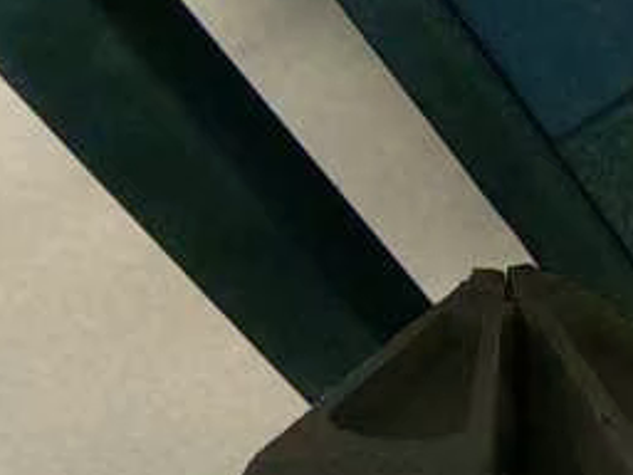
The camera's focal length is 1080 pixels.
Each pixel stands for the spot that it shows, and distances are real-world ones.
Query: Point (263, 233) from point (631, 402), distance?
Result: 5.5 centimeters.
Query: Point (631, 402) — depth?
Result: 9.3 centimeters.
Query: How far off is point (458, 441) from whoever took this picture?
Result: 8.9 centimeters.
